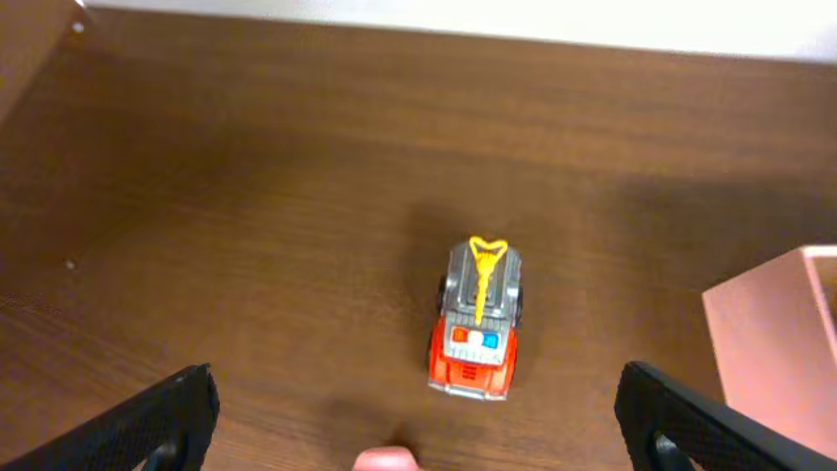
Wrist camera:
To be level with the toy, the gripper must still advance 15.6 cm.
The sideways correction needed to align the end effector with the toy is 3.9 cm right.
